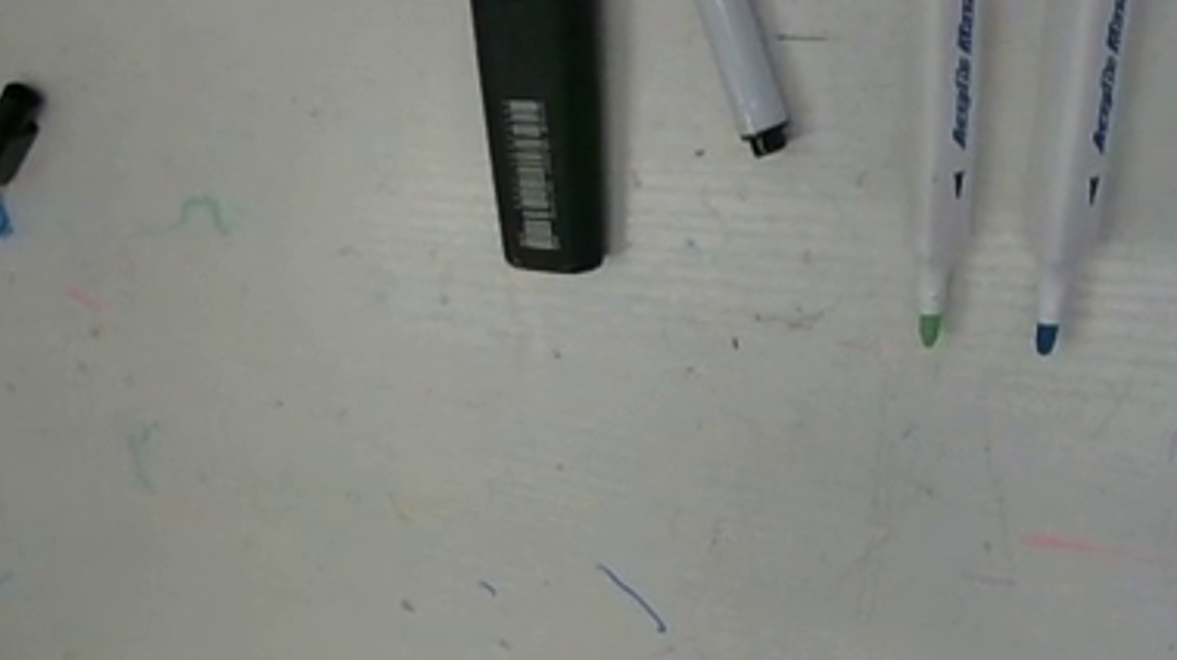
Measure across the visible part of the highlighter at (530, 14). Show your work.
Real size ≈ 2.5 cm
Endpoints: (475, 19), (596, 9)
Apparent size = √((596 − 475)² + (19 − 9)²) = 121 px
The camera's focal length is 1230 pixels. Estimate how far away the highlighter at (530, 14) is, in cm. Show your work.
Distance from the camera = focal length × real size / apparent size = 1230 × 2.5 / 121 = 25.4 cm
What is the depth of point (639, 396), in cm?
28.9
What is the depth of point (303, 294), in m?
0.319
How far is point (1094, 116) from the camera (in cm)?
21.6
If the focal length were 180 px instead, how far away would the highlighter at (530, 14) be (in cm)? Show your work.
Distance from the camera = focal length × real size / apparent size = 180 × 2.5 / 121 = 3.7 cm
